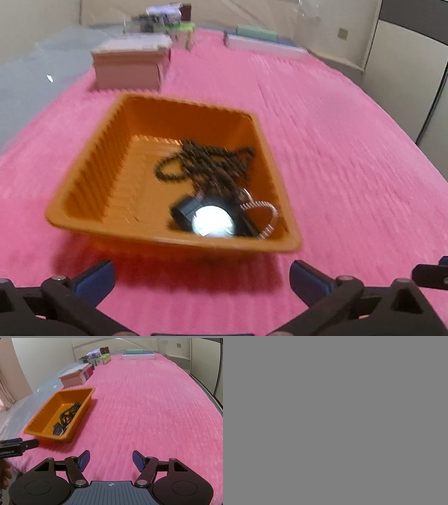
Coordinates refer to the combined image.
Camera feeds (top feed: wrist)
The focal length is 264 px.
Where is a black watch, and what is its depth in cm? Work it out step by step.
Location: (210, 217)
Opposite edges: (171, 215), (248, 217)
Apparent size = sqrt((248 - 171)**2 + (217 - 215)**2) = 77 px
True size ~ 7.8 cm
Depth = focal length * true size / apparent size = 264 * 7.8 / 77 = 26.7 cm
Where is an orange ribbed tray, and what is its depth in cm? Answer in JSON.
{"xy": [88, 171], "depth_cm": 25.2}
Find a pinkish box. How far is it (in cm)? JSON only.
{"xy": [130, 64], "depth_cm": 50.4}
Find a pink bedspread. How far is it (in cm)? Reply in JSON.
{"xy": [334, 156], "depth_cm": 45.1}
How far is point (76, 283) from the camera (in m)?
0.096
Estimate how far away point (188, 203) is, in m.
0.270
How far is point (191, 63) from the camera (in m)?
0.759
